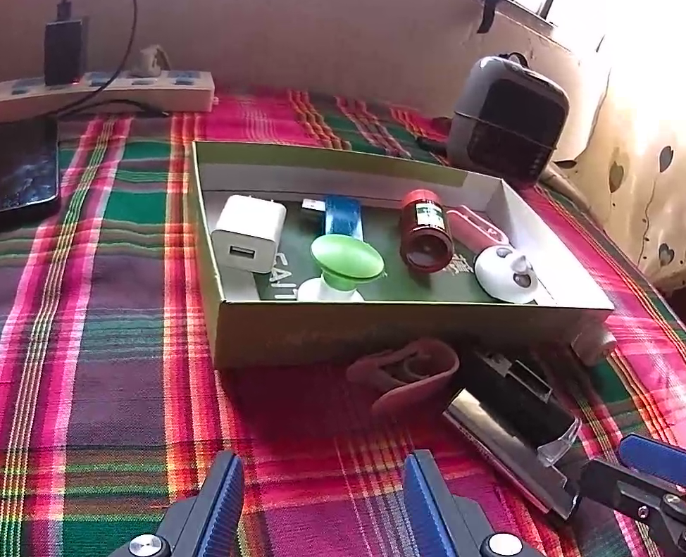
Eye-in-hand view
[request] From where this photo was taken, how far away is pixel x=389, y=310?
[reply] roughly 0.169 meters
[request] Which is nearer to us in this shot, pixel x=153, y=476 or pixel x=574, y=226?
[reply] pixel x=153, y=476
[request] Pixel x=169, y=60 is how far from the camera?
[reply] roughly 0.439 meters
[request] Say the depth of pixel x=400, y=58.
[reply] roughly 0.523 meters
